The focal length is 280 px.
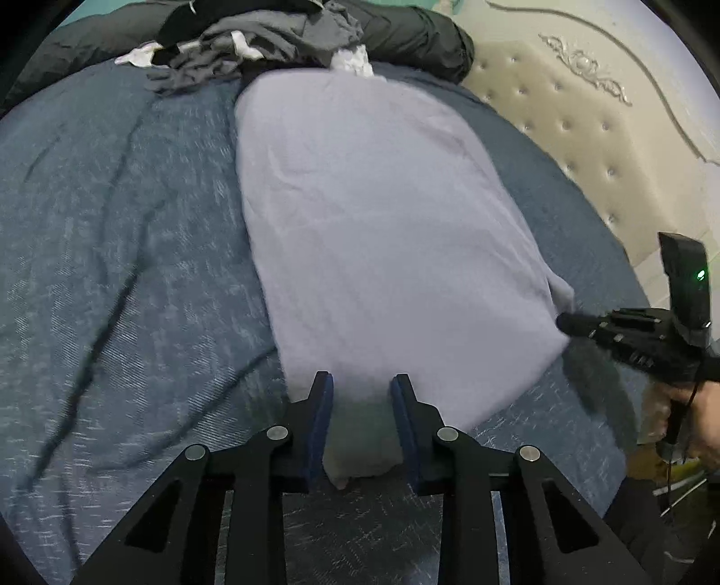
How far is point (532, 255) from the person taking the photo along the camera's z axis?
0.630 ft

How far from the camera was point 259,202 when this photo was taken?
0.156 m

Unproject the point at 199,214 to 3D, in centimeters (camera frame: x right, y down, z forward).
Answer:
(-10.7, -6.4, 15.7)

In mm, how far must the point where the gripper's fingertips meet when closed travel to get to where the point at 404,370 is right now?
22

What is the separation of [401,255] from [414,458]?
11.3 cm

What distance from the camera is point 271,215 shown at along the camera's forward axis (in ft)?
0.500

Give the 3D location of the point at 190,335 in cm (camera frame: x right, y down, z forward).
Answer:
(-8.6, 1.3, 12.2)

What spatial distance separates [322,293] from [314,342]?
26 mm

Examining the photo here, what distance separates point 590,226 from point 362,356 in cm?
61.1

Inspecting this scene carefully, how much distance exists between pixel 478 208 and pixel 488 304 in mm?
85

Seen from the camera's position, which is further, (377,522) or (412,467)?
(377,522)

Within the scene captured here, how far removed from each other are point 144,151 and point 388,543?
335 mm

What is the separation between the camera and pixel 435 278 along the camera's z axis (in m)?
0.155

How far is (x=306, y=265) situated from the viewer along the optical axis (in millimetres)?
143

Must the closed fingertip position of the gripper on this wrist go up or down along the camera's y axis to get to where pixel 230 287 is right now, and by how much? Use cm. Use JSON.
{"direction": "up", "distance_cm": 4.7}

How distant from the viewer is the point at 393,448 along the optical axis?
0.121m

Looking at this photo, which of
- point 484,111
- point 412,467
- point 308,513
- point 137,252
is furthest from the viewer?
point 484,111

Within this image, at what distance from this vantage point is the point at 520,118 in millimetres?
588

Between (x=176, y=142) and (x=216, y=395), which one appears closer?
(x=216, y=395)

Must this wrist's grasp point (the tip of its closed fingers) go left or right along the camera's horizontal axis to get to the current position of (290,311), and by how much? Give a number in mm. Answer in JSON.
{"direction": "left", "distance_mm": 34}

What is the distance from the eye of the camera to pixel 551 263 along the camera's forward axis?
0.295 meters

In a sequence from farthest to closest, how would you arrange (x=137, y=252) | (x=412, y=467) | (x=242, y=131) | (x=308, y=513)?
(x=242, y=131)
(x=137, y=252)
(x=308, y=513)
(x=412, y=467)

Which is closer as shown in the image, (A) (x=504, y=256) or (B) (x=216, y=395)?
(B) (x=216, y=395)

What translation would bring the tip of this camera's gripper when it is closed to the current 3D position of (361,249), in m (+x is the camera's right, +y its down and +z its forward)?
(0.001, -0.069, 0.021)

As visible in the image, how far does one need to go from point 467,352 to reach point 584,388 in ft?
0.571

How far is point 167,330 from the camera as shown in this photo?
0.391 feet

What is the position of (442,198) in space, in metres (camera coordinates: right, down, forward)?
(0.060, -0.082, 0.187)
